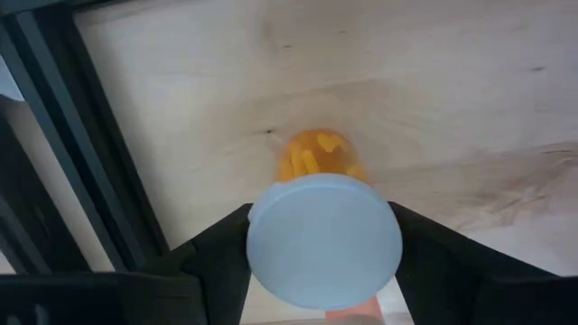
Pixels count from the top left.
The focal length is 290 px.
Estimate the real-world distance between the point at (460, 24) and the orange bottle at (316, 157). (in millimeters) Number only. 80
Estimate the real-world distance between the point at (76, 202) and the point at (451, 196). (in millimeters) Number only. 197
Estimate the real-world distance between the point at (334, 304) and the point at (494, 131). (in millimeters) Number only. 110
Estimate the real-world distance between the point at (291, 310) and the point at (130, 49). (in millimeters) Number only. 167
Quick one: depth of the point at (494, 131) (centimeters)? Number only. 13.5
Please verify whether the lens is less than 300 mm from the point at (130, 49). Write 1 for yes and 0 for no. 1
